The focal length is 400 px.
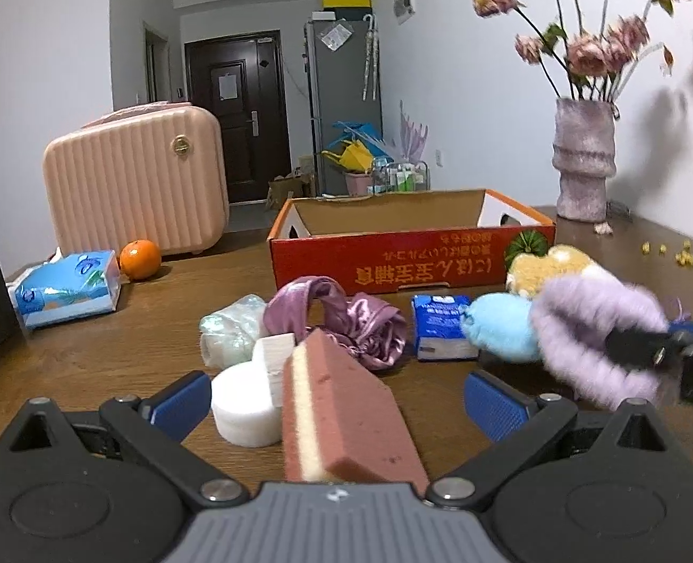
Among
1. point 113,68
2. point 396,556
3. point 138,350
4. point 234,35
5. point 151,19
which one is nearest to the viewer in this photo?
point 396,556

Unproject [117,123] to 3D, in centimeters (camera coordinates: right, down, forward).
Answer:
(-35.6, -24.6, 50.9)

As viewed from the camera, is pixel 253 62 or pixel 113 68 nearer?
pixel 113 68

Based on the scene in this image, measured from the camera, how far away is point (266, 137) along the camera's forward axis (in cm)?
461.6

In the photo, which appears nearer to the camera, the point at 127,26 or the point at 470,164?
the point at 470,164

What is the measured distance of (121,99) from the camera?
2.361 meters

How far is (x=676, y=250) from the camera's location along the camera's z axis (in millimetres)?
515

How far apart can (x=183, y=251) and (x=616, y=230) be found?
0.775m

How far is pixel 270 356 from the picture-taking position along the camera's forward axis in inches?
9.14

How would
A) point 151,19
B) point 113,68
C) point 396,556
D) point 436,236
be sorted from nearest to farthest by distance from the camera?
point 396,556, point 436,236, point 113,68, point 151,19

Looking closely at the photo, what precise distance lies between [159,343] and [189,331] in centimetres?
3.5

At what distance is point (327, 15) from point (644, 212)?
9.462 feet

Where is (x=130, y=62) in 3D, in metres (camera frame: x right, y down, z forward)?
(-1.723, -1.751, 2.482)

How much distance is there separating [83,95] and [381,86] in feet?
7.513

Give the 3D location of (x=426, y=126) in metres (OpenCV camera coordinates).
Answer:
(0.455, -0.876, 2.102)

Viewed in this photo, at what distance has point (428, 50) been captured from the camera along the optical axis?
1.859 m

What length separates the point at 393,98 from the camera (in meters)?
2.647

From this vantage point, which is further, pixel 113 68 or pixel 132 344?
pixel 113 68

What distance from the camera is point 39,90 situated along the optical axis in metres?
2.013

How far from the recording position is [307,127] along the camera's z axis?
15.292ft

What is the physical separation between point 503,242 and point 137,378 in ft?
1.309

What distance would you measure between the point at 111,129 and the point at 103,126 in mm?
22

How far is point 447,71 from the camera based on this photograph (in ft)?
5.563
